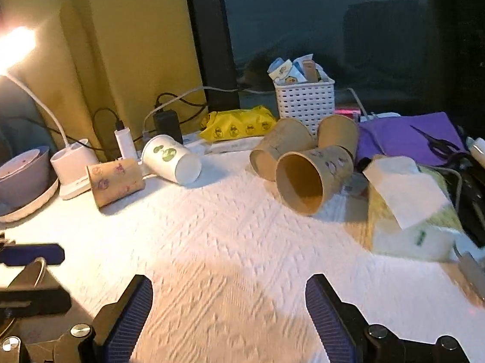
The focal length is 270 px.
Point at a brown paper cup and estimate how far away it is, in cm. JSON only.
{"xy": [291, 134], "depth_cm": 35.8}
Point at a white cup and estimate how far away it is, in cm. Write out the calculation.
Position in the image: (164, 155)
Edge pixels: (161, 176), (183, 145)
Span in pixels = √((183 - 161)² + (176 - 145)²) = 38 px
Real span ≈ 5.9 cm
Distance from the camera = focal length · real span / span in pixels = 270 · 5.9 / 38 = 41.9 cm
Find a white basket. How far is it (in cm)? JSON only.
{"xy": [308, 103], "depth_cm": 40.2}
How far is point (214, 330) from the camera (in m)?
0.201
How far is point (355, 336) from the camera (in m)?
0.072
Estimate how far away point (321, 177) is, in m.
0.256
